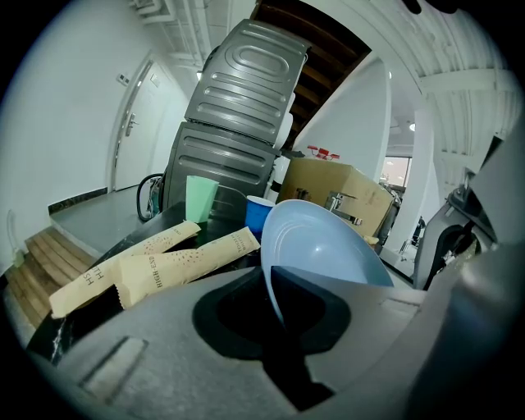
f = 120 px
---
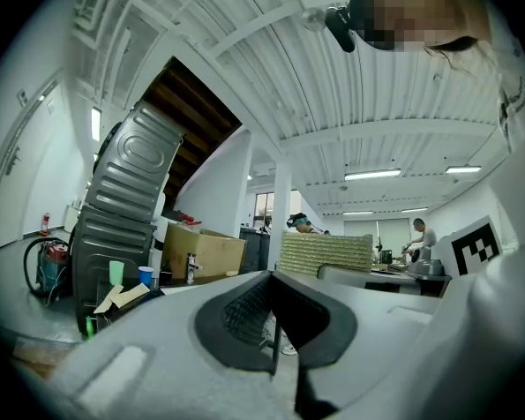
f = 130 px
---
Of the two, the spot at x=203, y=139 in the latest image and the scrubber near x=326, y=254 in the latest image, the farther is the spot at x=203, y=139 in the latest image.
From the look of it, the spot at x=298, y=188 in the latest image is 137.5 in from the camera.
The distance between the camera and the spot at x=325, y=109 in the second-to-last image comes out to 54.5 in.
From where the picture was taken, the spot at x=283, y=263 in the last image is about 6.7 in away.
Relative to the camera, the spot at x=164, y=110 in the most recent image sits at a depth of 48.9 in.
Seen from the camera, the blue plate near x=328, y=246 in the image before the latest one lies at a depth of 7.7 in.
